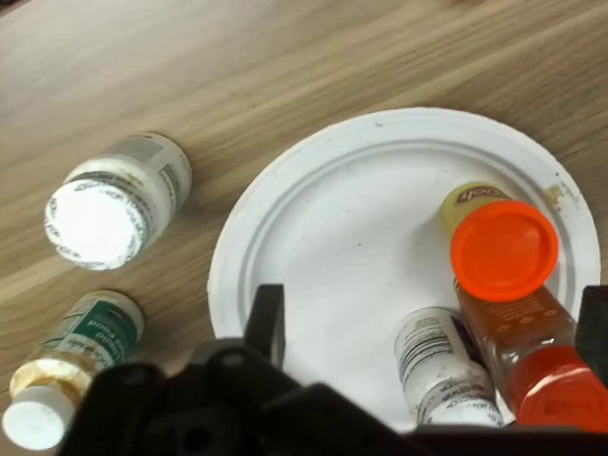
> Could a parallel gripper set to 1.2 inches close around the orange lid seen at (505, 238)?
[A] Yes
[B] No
[B] No
